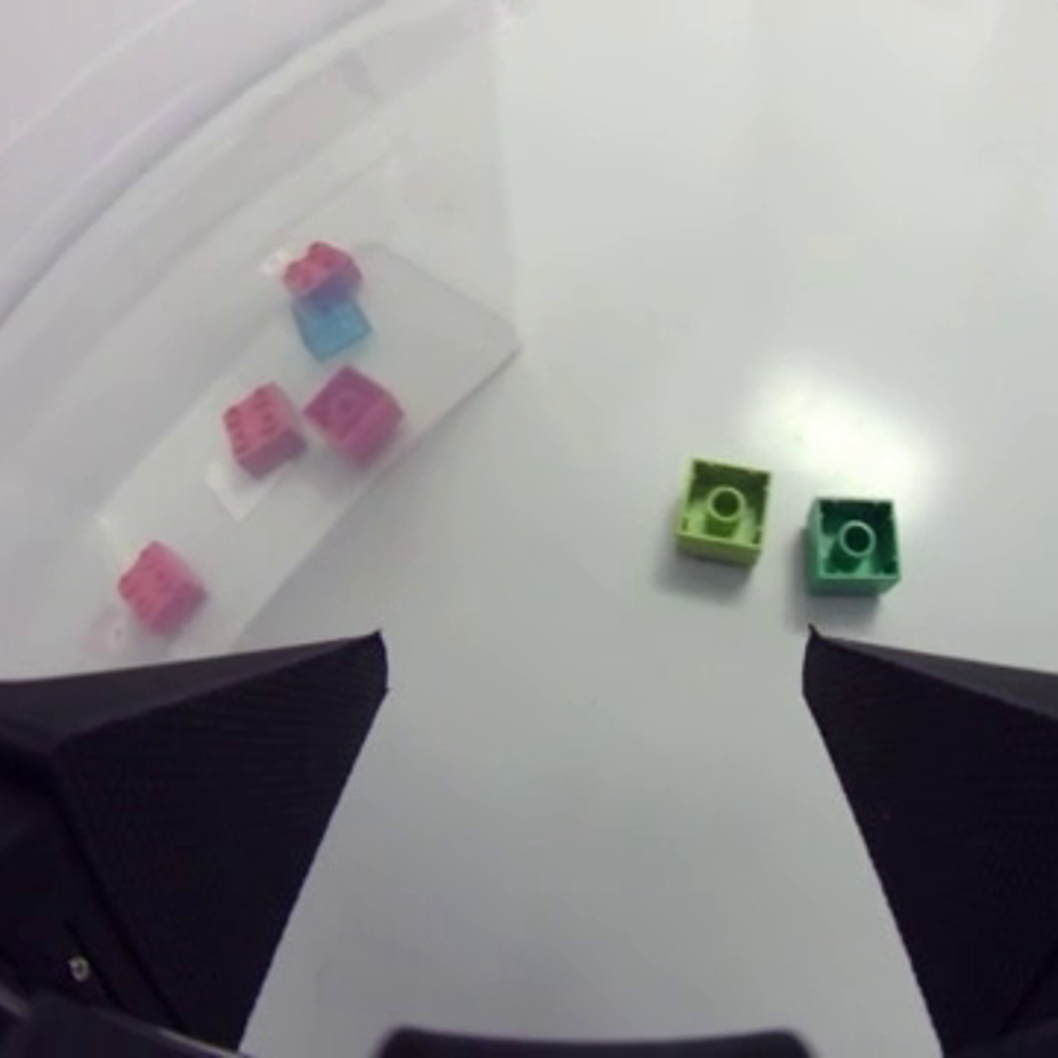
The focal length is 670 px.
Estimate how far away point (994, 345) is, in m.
0.28
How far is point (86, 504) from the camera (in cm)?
15.0
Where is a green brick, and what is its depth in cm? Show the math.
Position in the image: (727, 489)
Edges: (715, 560), (732, 464)
Span in the image = √((732 − 715)² + (560 − 464)²) = 97 px
Physical span ≈ 3.7 cm
Distance = focal length × physical span / span in the image = 670 × 3.7 / 97 = 25.6 cm
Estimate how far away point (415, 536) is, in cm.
26.9
